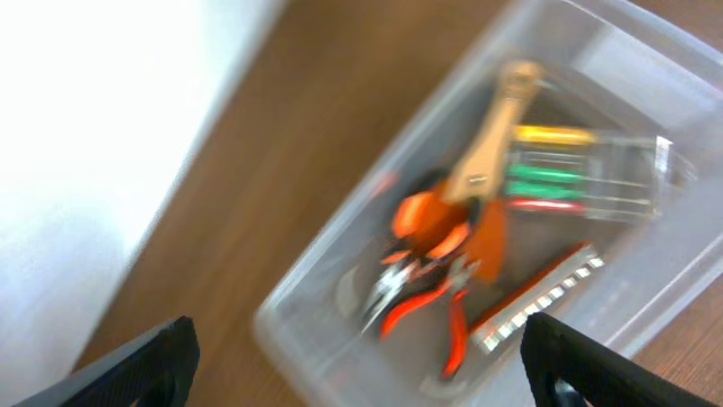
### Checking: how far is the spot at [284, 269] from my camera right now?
0.385 m.

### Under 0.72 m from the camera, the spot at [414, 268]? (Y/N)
Y.

